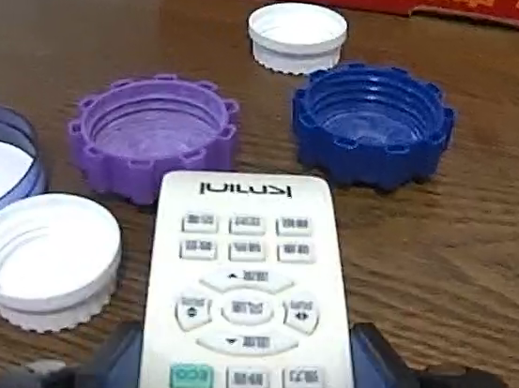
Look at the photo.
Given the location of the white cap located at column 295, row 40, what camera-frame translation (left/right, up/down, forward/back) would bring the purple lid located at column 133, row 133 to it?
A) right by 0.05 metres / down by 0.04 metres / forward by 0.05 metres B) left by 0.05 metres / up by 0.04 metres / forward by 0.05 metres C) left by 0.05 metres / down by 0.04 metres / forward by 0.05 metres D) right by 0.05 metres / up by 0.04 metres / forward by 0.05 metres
D
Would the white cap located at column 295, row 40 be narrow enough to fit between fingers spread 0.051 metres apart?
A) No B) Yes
B
